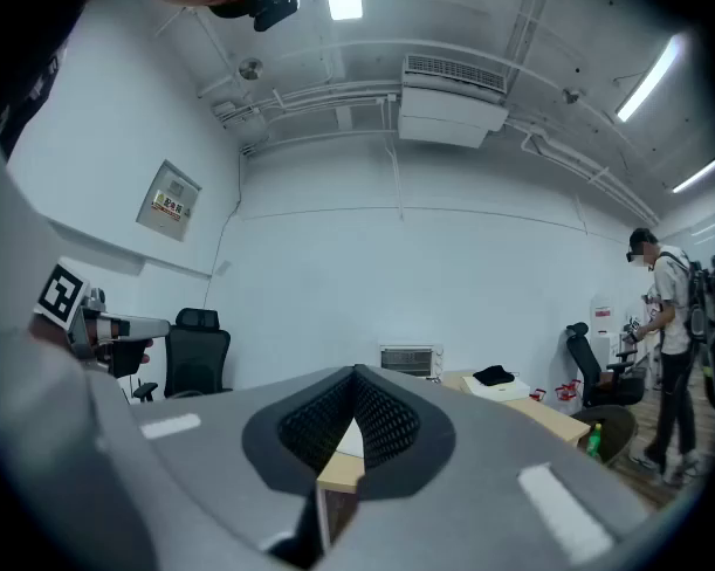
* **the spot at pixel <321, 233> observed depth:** 1.47 m
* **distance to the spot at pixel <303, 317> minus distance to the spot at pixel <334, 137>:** -0.29 m
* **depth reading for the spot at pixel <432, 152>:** 1.52 m
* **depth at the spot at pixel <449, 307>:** 1.27 m
